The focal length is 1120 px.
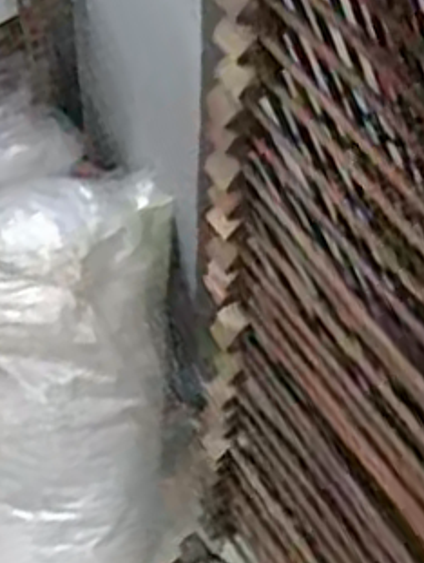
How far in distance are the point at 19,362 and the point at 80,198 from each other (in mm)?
271

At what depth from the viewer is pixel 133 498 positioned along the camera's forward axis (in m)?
1.80

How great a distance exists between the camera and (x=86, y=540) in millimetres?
1726

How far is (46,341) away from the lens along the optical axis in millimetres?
1636

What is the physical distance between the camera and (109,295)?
169.7 centimetres

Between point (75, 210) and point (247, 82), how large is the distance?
3.470ft

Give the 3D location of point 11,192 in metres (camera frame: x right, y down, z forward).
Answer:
(-0.301, -0.133, 1.677)

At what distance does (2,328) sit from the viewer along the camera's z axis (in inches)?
63.61

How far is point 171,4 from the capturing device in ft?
6.02

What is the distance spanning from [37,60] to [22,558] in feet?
2.61

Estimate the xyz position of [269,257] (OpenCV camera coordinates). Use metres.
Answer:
(0.038, -0.016, 0.756)

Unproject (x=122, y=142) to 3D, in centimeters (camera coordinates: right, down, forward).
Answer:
(-15.1, -23.4, 188.6)

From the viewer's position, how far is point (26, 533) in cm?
168.5

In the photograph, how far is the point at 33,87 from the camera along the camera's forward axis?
1844 millimetres

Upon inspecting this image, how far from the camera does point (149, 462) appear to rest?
1.82m
